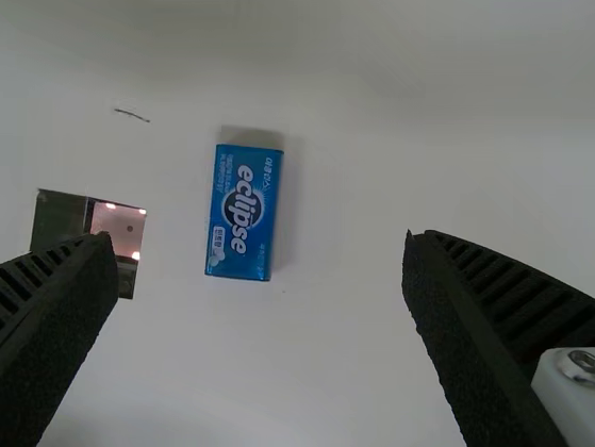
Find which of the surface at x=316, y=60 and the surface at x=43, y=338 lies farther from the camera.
the surface at x=316, y=60
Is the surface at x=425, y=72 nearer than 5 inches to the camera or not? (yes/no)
no
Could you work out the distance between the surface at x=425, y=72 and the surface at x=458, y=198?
roughly 3.1 inches
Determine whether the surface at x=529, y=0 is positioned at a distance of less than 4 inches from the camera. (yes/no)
no
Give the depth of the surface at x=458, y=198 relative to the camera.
roughly 10.3 inches
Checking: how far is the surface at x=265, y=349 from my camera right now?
roughly 10.5 inches
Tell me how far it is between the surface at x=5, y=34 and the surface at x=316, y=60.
roughly 7.5 inches
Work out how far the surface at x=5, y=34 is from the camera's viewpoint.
roughly 9.8 inches
